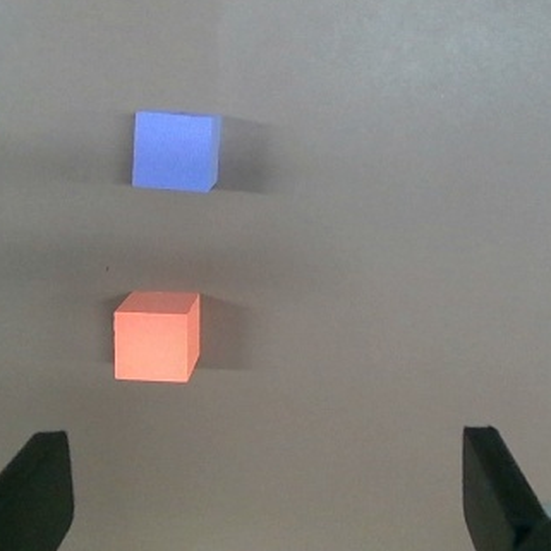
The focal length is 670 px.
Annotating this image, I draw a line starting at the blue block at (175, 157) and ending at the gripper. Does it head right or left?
Right

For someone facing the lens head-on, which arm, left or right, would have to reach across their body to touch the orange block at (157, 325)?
Left

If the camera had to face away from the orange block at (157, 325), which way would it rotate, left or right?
Right

